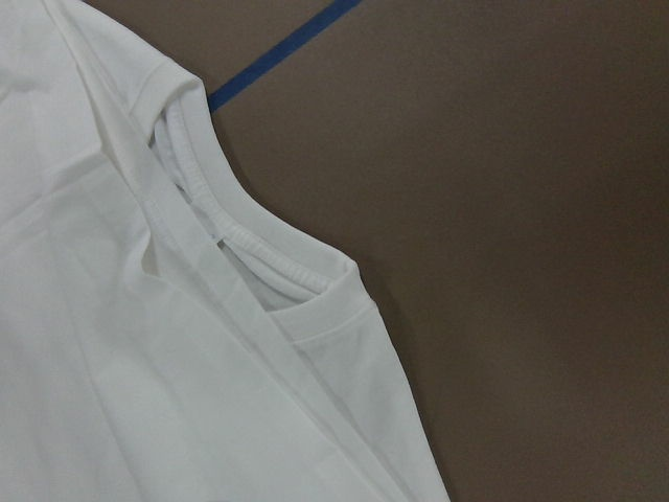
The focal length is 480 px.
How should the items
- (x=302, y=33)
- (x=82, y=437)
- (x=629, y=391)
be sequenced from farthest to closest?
(x=82, y=437) → (x=302, y=33) → (x=629, y=391)

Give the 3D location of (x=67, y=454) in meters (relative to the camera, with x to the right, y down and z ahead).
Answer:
(-0.174, 0.133, 0.312)

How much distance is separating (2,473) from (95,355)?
0.363 ft

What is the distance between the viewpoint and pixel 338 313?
0.272m

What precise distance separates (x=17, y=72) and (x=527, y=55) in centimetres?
32.1

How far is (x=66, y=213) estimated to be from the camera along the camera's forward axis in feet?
1.021

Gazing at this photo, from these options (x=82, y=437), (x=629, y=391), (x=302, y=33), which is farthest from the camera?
(x=82, y=437)

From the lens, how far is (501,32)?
26.1 centimetres

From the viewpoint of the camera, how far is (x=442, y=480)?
26.5 centimetres

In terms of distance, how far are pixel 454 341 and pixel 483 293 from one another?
0.031 metres

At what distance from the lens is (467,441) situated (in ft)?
0.869

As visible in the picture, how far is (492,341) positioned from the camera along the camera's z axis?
262 millimetres

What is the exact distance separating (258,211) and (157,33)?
0.131 meters

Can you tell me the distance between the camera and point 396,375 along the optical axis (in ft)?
0.872

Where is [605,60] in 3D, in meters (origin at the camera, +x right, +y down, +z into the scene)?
(0.140, -0.098, 0.250)

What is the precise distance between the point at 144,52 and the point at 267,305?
0.569 feet

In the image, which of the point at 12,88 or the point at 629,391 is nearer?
the point at 629,391

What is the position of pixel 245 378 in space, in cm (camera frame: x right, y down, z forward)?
(-5.3, 7.6, 28.4)

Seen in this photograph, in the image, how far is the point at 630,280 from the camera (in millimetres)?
249

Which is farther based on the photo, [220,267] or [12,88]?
[12,88]

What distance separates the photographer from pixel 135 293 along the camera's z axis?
29.9cm

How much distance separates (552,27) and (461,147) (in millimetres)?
78
